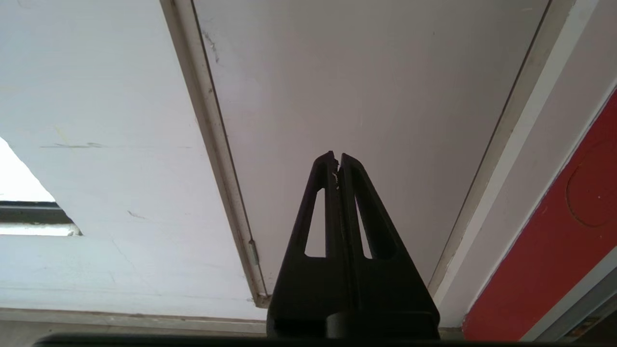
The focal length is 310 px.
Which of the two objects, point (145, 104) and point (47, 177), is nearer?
point (145, 104)

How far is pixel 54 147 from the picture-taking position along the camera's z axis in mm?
634

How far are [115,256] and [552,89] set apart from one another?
3.555ft

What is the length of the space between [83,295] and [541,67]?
4.682 feet

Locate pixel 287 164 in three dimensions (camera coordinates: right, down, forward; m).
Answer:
(-0.050, -0.026, 0.661)

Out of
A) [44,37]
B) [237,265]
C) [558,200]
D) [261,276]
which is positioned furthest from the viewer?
[261,276]

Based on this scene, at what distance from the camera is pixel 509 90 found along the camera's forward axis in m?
0.528

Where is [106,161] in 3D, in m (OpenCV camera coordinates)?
(-0.422, -0.033, 0.647)

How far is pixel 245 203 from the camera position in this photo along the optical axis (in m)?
0.750

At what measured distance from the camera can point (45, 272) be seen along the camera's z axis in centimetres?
99.9

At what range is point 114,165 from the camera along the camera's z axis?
0.654 m

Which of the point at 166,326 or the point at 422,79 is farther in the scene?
the point at 166,326

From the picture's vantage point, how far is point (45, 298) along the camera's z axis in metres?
1.134

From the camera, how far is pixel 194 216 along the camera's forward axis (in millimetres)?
747

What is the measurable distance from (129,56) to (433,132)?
20.94 inches

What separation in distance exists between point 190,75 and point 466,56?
0.446 metres

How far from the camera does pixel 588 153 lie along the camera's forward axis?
1.716ft

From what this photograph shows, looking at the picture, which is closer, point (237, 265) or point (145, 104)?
point (145, 104)

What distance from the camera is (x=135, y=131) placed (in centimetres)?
59.2

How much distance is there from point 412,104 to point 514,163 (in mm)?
225

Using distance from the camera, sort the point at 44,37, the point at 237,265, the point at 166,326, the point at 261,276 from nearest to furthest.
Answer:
1. the point at 44,37
2. the point at 237,265
3. the point at 261,276
4. the point at 166,326

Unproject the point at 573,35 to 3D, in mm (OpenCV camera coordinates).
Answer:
(366, -197, 443)

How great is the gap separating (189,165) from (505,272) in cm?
76.4
